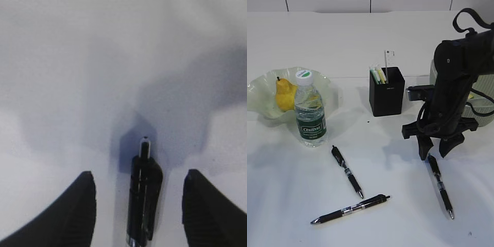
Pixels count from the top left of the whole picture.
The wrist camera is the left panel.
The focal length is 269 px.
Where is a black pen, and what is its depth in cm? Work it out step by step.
Pixel: (144, 204)
Edges: (128, 199), (157, 201)
Size in the image = √((157 − 128)² + (201 − 199)²) = 29 px
Physical size ≈ 1.5 cm
Distance = focal length × physical size / size in the image = 269 × 1.5 / 29 = 13.9 cm
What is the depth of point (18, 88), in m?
0.127
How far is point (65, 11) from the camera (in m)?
0.115
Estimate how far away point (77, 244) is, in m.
0.089
